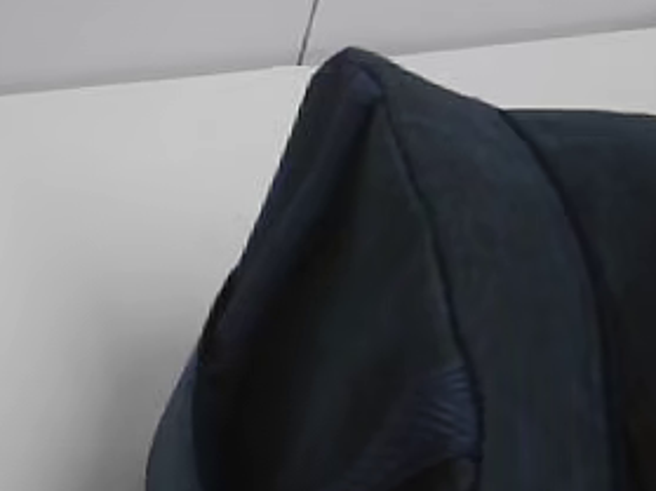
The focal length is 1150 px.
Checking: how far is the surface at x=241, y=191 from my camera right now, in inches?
18.9
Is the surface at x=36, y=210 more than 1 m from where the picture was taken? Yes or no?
no
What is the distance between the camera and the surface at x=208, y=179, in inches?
18.9
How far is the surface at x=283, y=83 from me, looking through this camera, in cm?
54.0
